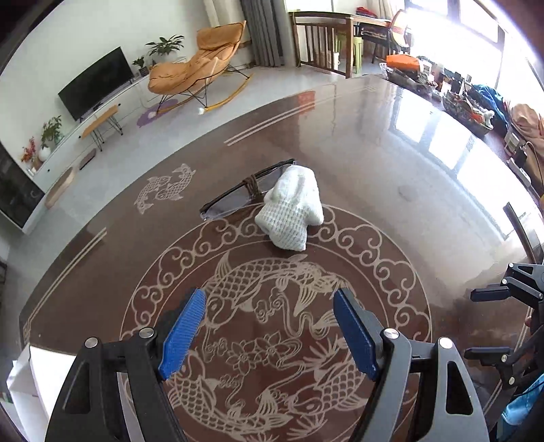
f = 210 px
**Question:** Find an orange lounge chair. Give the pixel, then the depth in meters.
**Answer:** (197, 71), 1.029 m

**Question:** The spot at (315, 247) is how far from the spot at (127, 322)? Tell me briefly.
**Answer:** Around 0.244 m.

